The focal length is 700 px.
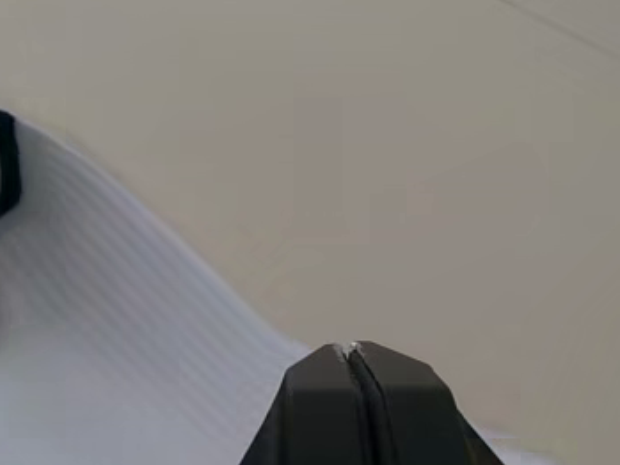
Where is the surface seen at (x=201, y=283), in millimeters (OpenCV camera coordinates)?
(-28, 13, 180)

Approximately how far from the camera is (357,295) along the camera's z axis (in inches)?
7.60

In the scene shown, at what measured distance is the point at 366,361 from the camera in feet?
0.276

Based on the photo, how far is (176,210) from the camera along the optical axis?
21.1cm

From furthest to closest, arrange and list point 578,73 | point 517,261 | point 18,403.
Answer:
point 578,73, point 517,261, point 18,403

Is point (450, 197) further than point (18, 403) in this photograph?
Yes

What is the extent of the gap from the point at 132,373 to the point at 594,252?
13.8cm

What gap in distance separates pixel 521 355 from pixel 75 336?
115 mm

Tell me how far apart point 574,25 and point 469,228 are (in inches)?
5.51

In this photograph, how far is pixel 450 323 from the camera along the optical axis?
187 millimetres

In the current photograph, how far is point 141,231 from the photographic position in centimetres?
19.7

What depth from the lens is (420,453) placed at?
0.067 m

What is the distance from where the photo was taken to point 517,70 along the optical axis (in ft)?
0.908

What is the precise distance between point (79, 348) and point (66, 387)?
0.012m

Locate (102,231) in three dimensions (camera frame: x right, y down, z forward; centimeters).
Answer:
(-6.0, 0.0, 19.7)

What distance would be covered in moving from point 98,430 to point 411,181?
12.4cm

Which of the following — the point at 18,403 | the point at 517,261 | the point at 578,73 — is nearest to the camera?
the point at 18,403

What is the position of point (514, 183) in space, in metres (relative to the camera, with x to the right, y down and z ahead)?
(0.066, -0.015, 0.229)

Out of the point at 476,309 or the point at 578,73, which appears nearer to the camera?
the point at 476,309

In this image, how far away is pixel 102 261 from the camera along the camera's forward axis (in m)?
0.190

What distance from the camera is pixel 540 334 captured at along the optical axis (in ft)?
0.610

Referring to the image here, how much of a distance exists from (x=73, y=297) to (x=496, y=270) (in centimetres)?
11.9
